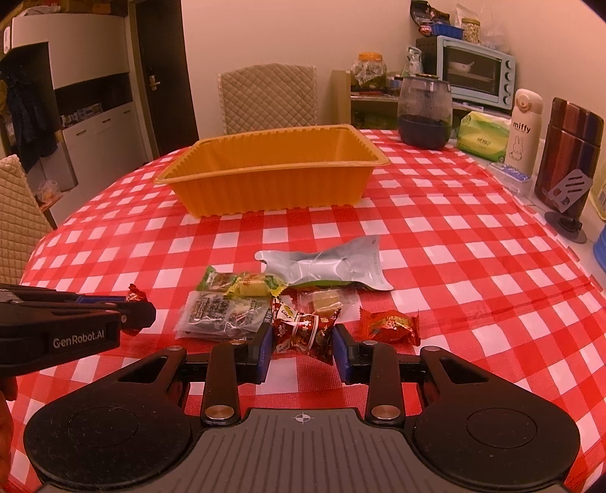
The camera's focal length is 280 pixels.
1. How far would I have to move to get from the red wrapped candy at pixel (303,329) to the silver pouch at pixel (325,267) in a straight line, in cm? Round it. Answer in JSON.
{"estimate_cm": 10}
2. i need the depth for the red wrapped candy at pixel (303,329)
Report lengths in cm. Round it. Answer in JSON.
{"estimate_cm": 14}
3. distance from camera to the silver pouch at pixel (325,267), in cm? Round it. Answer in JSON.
{"estimate_cm": 23}
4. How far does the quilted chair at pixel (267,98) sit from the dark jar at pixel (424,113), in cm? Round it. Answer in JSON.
{"estimate_cm": 83}
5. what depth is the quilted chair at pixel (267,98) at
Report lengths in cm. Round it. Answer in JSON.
{"estimate_cm": 110}
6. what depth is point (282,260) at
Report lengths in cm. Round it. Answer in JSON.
{"estimate_cm": 23}
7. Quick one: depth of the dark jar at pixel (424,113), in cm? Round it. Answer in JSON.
{"estimate_cm": 50}
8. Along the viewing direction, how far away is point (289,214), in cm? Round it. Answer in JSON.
{"estimate_cm": 34}
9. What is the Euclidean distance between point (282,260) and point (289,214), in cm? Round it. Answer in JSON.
{"estimate_cm": 12}
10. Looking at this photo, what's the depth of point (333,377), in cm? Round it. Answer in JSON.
{"estimate_cm": 17}
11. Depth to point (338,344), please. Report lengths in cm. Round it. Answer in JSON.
{"estimate_cm": 12}
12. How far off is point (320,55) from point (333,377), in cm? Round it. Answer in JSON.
{"estimate_cm": 148}
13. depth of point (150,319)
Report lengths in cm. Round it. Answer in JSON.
{"estimate_cm": 17}
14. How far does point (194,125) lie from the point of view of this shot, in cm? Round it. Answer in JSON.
{"estimate_cm": 276}
